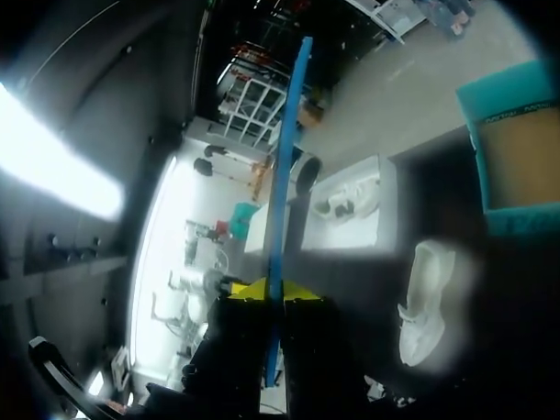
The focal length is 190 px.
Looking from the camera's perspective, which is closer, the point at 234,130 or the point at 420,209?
the point at 420,209

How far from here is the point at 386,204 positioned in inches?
19.03

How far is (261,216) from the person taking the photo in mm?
1284

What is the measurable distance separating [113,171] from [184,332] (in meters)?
3.229

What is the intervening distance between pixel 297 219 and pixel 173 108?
14.299ft

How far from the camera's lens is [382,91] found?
168.4 centimetres

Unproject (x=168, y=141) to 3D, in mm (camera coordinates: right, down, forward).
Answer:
(-2821, -1727, 4110)

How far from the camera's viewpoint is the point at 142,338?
3.193 metres

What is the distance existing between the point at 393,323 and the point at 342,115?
263.4 cm

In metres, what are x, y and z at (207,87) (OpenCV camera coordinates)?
(-1.831, -3.087, 3.930)

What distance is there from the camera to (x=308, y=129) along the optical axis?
11.237 feet

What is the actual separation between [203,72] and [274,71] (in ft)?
6.032

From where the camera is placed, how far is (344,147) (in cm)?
216.8

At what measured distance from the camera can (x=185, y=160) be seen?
4.277 metres

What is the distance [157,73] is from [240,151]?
285.0 centimetres

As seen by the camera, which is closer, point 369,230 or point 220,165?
point 369,230

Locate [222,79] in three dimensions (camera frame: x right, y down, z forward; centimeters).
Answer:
(-140.1, -321.6, 383.3)

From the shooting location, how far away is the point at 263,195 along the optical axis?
15.002 ft

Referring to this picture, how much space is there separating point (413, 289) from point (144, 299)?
16.651 ft

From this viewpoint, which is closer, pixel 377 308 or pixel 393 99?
pixel 377 308

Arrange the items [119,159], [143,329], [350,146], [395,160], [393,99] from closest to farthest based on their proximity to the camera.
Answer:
[395,160]
[393,99]
[350,146]
[119,159]
[143,329]

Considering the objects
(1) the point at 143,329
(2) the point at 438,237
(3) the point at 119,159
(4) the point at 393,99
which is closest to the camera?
(2) the point at 438,237

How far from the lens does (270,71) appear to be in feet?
8.675
